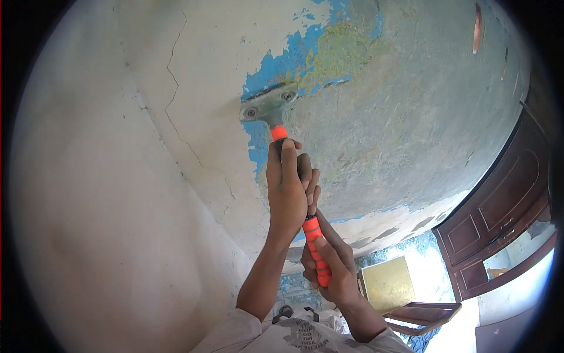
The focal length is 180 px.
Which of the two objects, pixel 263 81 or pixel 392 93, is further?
pixel 392 93

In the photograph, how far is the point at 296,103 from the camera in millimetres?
295

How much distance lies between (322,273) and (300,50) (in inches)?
13.28

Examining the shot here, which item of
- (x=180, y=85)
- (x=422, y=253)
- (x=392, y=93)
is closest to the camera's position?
(x=180, y=85)

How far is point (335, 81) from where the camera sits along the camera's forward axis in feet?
0.873

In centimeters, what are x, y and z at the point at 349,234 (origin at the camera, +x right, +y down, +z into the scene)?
(32.1, 26.1, 85.6)

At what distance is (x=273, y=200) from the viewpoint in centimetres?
23.6

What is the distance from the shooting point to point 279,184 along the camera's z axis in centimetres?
22.8

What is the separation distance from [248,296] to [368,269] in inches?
43.33

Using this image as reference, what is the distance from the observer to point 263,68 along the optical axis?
23.6 cm

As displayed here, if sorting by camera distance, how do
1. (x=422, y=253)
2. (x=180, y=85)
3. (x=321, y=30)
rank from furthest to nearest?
(x=422, y=253)
(x=180, y=85)
(x=321, y=30)

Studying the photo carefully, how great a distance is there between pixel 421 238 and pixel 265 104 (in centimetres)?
215.3

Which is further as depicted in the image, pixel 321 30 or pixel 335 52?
pixel 335 52

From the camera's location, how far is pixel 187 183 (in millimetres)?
395

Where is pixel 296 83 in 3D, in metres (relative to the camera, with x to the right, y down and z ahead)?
(0.017, -0.157, 0.255)

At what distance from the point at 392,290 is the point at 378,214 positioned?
753 millimetres

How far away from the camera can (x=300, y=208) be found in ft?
0.733

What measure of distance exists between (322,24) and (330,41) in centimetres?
3.3

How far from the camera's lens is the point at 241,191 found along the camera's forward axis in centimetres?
45.6

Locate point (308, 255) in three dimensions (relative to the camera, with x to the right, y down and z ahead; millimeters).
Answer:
(33, 106, 251)

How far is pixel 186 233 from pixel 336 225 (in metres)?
0.585

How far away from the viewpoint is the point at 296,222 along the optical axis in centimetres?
23.0

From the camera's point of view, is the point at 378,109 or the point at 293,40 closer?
the point at 293,40
